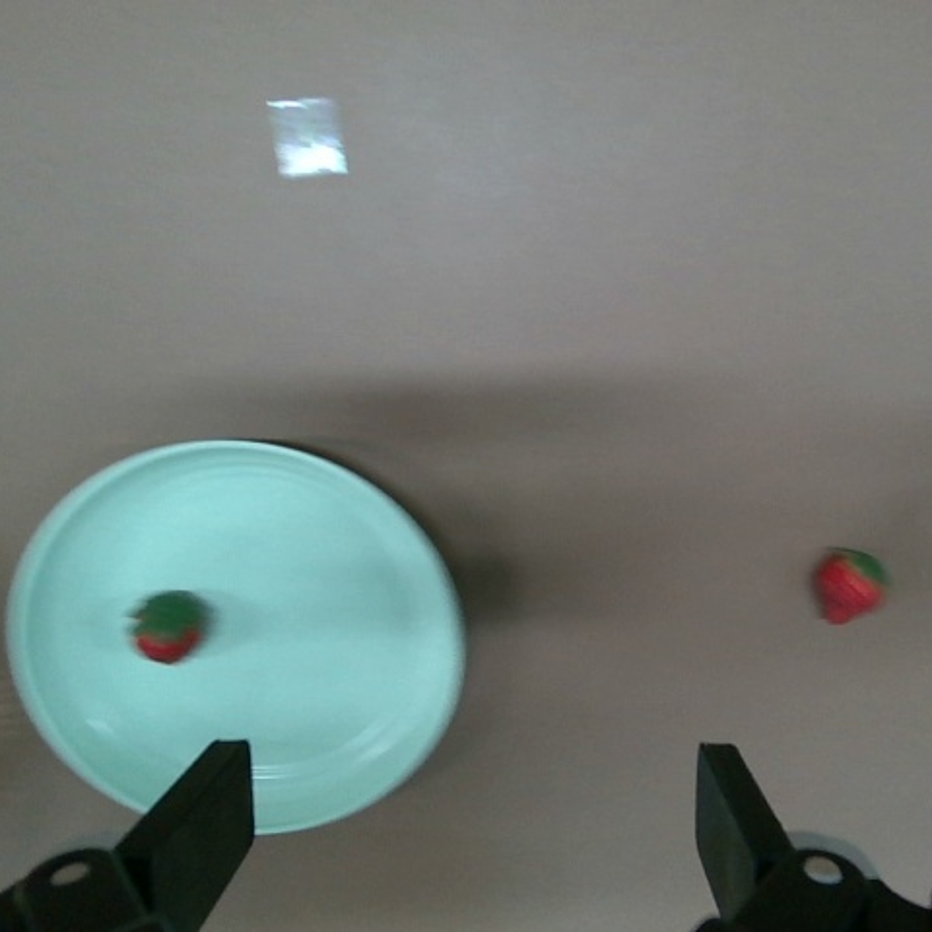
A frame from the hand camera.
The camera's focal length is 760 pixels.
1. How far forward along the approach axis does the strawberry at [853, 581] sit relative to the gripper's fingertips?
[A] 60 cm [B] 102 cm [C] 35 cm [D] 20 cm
D
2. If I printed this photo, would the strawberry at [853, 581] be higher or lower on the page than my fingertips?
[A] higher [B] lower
A
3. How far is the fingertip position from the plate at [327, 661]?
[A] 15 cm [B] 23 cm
B
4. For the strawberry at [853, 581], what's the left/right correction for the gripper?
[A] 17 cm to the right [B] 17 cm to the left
A
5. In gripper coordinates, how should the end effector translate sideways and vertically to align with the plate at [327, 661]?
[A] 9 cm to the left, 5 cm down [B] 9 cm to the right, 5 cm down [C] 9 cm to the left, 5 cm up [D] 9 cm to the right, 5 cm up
A
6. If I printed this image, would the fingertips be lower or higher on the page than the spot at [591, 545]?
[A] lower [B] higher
A
